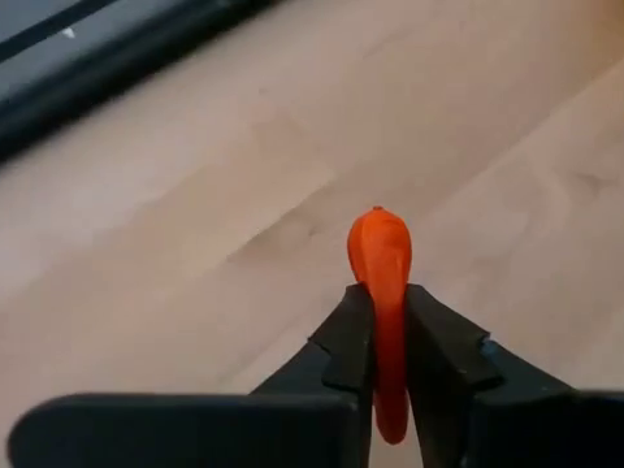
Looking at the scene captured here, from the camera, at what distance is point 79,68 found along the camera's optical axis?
22.3 cm

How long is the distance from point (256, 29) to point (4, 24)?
0.130m

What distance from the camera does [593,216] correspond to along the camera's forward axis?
7.64 inches

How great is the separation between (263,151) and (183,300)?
0.268 ft

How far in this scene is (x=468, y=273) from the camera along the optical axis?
0.618ft

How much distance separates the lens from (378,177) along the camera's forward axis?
0.679ft

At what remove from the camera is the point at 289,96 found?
0.225m

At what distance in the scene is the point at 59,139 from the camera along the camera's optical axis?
0.223 meters

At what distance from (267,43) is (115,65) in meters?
0.081

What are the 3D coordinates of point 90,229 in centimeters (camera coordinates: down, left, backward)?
(-0.2, 10.4, -20.6)

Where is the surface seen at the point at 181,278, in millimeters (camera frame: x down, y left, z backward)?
(20, 59, -195)

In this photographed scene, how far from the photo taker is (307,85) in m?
0.227

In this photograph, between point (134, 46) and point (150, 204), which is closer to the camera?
point (150, 204)

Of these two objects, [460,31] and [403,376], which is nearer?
[403,376]

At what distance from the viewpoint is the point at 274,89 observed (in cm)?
22.7

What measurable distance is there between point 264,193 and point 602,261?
0.164 metres

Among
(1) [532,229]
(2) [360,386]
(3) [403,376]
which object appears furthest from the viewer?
(1) [532,229]
